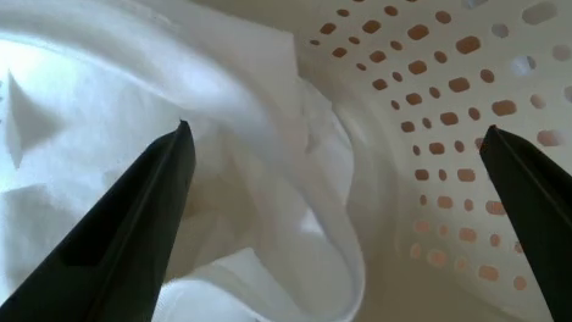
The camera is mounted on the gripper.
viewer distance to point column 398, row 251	19 in
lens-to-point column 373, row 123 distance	20 in
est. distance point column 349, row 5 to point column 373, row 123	7 in
